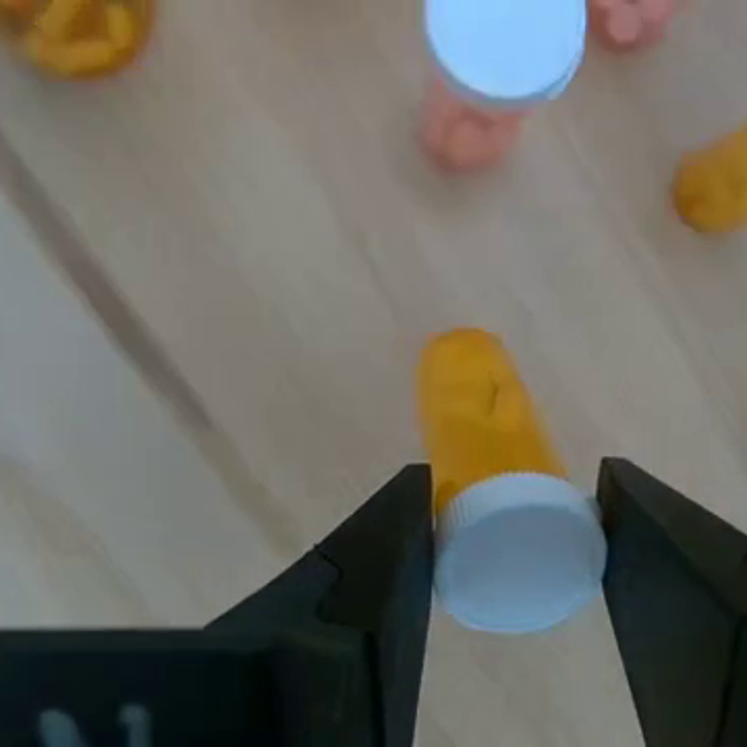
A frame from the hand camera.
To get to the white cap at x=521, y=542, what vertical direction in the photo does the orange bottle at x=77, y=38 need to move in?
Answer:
Down.
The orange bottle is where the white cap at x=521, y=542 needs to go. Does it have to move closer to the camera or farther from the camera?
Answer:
Farther.
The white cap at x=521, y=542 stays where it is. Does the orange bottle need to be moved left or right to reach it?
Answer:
Right.
